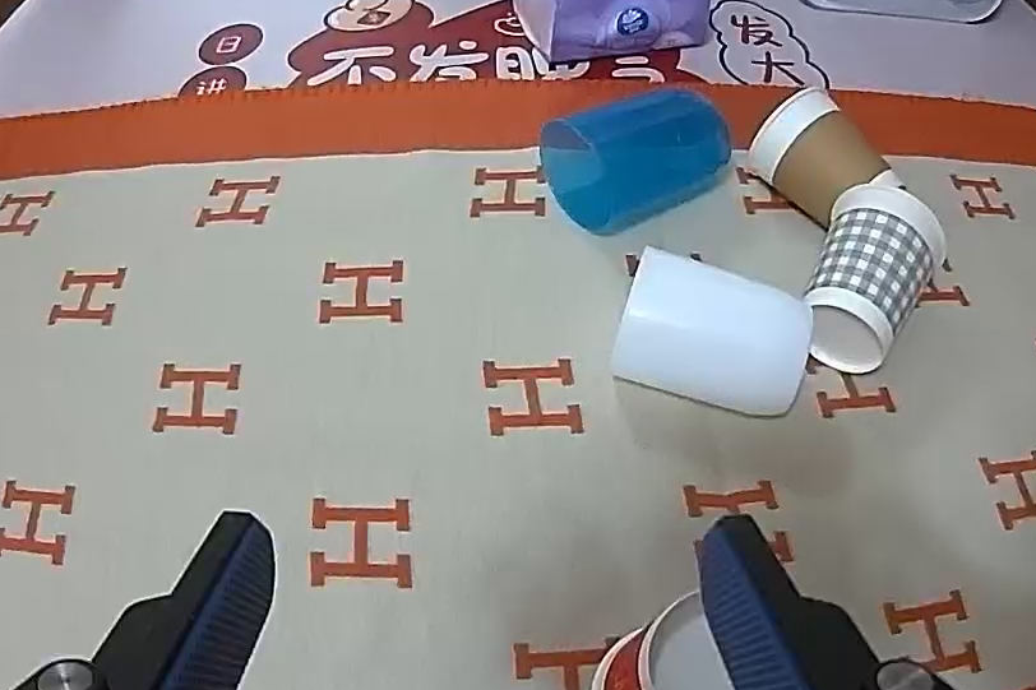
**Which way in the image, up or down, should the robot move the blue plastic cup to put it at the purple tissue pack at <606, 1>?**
up

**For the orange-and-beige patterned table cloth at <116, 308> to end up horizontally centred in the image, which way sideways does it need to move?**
right

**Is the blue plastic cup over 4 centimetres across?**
yes

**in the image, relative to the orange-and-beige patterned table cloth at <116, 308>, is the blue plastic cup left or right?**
right

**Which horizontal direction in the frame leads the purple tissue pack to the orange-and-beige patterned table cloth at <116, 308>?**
left

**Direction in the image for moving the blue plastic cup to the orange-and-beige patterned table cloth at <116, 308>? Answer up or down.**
down

